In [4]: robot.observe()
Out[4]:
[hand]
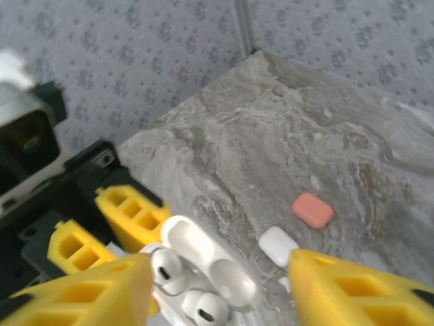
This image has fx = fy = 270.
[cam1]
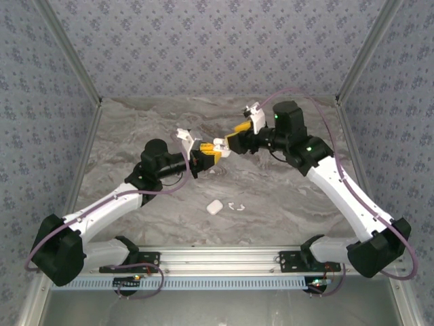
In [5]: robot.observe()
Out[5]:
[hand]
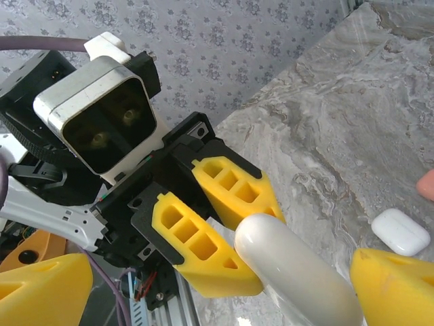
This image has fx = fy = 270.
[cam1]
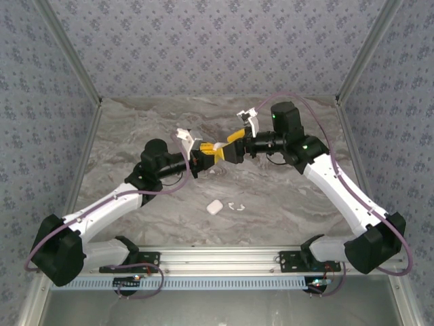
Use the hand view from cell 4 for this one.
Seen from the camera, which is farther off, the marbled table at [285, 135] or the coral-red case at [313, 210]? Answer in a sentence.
Between the marbled table at [285, 135] and the coral-red case at [313, 210], the one lying at greater depth is the marbled table.

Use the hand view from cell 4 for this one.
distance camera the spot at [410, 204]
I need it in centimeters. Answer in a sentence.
The distance between the camera and the spot at [410, 204] comes out to 39.5 centimeters.

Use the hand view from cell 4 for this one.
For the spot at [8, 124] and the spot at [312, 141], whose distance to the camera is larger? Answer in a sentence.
Comparing how far the spot at [8, 124] and the spot at [312, 141] are from the camera, the farther is the spot at [312, 141].

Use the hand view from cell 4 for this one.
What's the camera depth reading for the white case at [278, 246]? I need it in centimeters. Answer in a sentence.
The depth at the white case at [278, 246] is 39.3 centimeters.

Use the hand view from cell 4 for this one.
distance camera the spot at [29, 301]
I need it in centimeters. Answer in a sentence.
The picture puts the spot at [29, 301] at a depth of 6.1 centimeters.

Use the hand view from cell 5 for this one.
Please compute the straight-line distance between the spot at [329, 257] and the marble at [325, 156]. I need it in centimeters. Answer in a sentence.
In the real scene, the spot at [329, 257] and the marble at [325, 156] are separated by 17.9 centimeters, point to point.

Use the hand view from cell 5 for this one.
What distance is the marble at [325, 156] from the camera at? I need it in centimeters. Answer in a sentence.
The marble at [325, 156] has a depth from the camera of 47.2 centimeters.

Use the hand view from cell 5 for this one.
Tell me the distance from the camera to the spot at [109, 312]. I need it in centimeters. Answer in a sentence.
In camera coordinates, the spot at [109, 312] has a depth of 54.5 centimeters.

